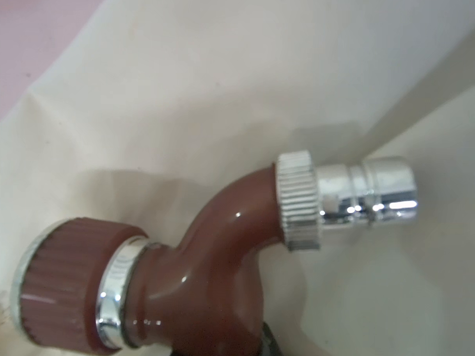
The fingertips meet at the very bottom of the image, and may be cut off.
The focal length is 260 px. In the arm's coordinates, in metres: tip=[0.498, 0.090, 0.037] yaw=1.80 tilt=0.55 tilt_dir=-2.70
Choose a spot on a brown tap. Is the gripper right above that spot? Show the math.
Brown tap: pixel (207, 269)
Where the gripper would land: (223, 338)
Error right in the image ≈ -0.002 m
Error up in the image ≈ 0.028 m
Image right, in the arm's axes = (cos(yaw), sin(yaw)) = (cos(1.80), sin(1.80)) = (-0.227, 0.974)
Image up, in the arm's axes = (-sin(yaw), cos(yaw)) = (-0.974, -0.227)
Move = error right * image right + error up * image up = -0.002 * (-0.227, 0.974) + 0.028 * (-0.974, -0.227) = (-0.027, -0.008) m
Goal = tip + move = (0.498, 0.090) + (-0.027, -0.008) = (0.471, 0.082) m
Length of the move = sqrt((-0.027)^2 + (-0.008)^2) = 0.028 m
Lined up (within 0.02 m)? 0.028 >= 0.02, so no
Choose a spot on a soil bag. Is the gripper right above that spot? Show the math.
Soil bag: pixel (256, 62)
Where the gripper would land: (223, 338)
Error right in the image ≈ 0.012 m
Error up in the image ≈ 0.098 m
Image right, in the arm's axes = (cos(yaw), sin(yaw)) = (cos(1.80), sin(1.80)) = (-0.227, 0.974)
Image up, in the arm's axes = (-sin(yaw), cos(yaw)) = (-0.974, -0.227)
Move = error right * image right + error up * image up = 0.012 * (-0.227, 0.974) + 0.098 * (-0.974, -0.227) = (-0.098, -0.011) m
Goal = tip + move = (0.498, 0.090) + (-0.098, -0.011) = (0.400, 0.079) m
Length of the move = sqrt((-0.098)^2 + (-0.011)^2) = 0.099 m
Lined up (within 0.02 m)? 0.099 >= 0.02, so no
